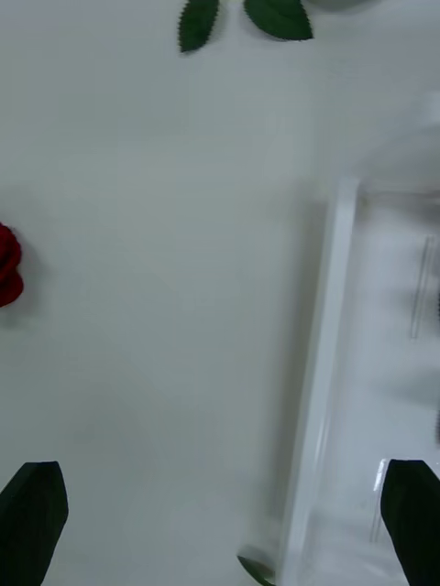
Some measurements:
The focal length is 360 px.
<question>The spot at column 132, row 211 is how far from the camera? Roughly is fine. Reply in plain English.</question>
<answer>Around 315 millimetres.</answer>
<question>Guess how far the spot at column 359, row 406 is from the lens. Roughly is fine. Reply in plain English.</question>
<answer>The spot at column 359, row 406 sits about 282 millimetres away.</answer>
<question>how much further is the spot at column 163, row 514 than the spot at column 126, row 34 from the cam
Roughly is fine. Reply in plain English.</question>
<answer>Close to 55 millimetres.</answer>
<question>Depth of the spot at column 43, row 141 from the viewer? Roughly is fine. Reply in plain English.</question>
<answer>326 millimetres.</answer>
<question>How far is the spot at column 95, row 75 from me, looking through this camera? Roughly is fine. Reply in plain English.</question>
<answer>Roughly 307 millimetres.</answer>
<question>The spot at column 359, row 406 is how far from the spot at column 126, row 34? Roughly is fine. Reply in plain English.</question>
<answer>roughly 357 millimetres</answer>
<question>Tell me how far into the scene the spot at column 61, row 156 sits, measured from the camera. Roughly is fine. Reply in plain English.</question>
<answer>The spot at column 61, row 156 sits about 324 millimetres away.</answer>
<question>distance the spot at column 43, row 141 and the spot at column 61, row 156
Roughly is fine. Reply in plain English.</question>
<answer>Best guess: 23 millimetres.</answer>
